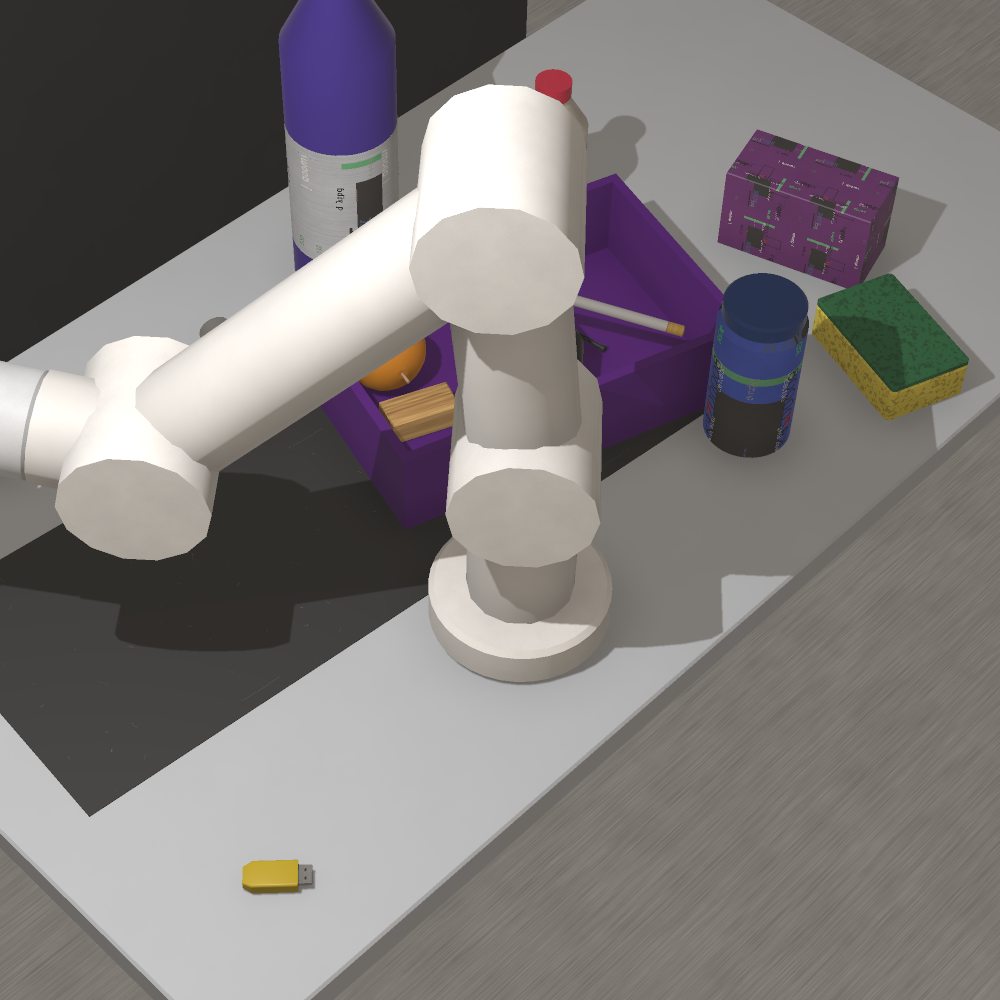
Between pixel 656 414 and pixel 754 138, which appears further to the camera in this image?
pixel 754 138

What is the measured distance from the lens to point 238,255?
1.797m

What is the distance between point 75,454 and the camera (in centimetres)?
135.8

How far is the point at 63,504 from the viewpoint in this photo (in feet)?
4.500

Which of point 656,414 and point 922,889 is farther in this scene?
point 922,889

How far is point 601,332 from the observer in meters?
1.741

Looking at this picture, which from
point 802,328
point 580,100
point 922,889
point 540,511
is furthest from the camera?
point 922,889

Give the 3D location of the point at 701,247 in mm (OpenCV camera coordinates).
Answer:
(170, -213, 1815)

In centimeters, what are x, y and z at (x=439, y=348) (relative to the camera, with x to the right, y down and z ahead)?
(-4.9, -12.2, 172.5)

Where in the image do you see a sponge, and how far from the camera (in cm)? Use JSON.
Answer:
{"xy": [889, 346], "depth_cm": 168.7}

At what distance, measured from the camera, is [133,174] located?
2.005 metres

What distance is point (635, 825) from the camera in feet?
7.034

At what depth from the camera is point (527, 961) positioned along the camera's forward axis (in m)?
2.043

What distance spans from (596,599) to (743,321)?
0.230 meters

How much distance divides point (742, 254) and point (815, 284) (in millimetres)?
68

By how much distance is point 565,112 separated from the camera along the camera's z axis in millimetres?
1272

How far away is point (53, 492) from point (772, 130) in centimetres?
72.7

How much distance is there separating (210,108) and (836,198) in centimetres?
63.3

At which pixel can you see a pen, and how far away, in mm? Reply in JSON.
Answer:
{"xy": [629, 316], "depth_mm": 1678}
